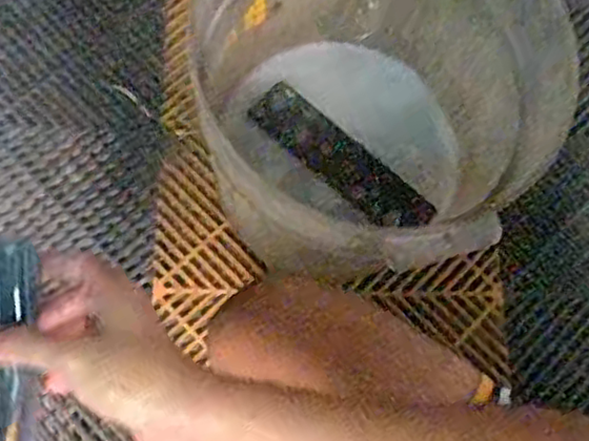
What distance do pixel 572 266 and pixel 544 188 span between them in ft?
0.303

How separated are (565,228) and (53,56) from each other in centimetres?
62.3

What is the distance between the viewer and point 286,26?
759 mm

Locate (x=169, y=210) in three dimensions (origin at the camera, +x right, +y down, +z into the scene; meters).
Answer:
(-0.141, -0.012, 0.812)

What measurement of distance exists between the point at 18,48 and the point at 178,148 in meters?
0.224

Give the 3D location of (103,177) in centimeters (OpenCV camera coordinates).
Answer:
(-21.7, -4.9, 82.0)

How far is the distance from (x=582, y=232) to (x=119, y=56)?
1.880ft

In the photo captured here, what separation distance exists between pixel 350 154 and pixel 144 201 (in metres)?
0.239

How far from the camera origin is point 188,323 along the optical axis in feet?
2.587

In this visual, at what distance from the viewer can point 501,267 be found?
2.600 ft

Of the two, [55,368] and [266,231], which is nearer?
[55,368]

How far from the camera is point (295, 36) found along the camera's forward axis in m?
0.772

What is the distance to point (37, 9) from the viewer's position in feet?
2.817

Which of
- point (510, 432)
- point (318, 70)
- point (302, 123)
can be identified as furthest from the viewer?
point (318, 70)

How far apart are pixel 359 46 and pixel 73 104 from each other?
1.098 ft

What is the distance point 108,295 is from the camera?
1.339ft

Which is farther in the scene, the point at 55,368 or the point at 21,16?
the point at 21,16

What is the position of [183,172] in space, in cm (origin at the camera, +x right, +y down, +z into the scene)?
(-12.7, -5.5, 82.2)

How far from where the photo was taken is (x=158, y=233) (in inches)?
31.71

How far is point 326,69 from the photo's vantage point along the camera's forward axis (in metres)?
0.838

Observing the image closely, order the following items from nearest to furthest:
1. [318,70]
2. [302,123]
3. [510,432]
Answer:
[510,432], [302,123], [318,70]

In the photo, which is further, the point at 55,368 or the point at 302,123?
the point at 302,123

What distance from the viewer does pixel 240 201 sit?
31.17 inches
